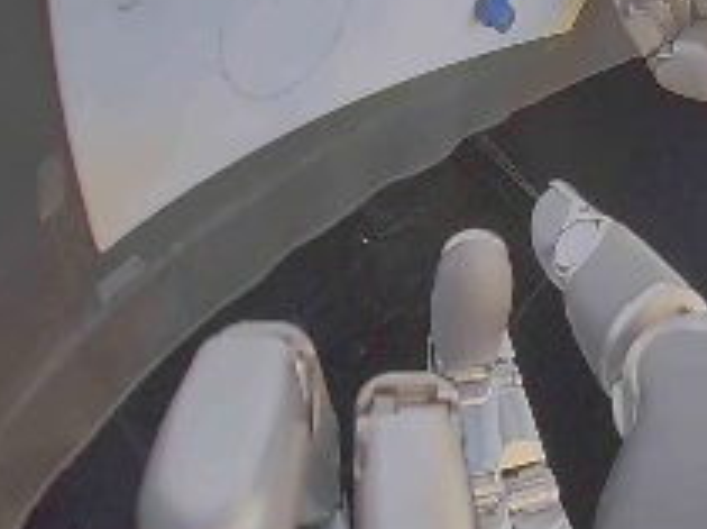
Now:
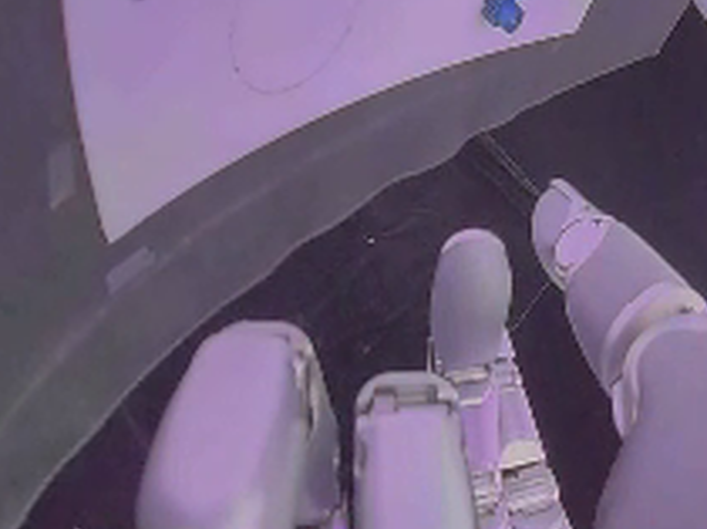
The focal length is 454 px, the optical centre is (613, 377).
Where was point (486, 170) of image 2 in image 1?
[482, 170]
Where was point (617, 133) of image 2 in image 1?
[612, 132]
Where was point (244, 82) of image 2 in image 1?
[233, 88]
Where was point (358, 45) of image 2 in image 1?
[348, 48]
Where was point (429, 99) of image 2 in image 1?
[421, 101]
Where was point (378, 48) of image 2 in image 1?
[369, 51]
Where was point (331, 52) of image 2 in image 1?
[321, 56]
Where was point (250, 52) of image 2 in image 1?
[239, 58]
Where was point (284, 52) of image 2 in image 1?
[273, 57]
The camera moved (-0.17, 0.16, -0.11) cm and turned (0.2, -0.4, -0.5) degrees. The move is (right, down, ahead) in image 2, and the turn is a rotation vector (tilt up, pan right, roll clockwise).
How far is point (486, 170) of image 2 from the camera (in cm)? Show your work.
Match in image 1: (482, 170)
Lens distortion: too large to triangulate
Estimated depth ≈ 83.2 cm
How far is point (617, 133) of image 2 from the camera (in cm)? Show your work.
Match in image 1: (612, 132)
Lens distortion: too large to triangulate
Estimated depth ≈ 94.4 cm
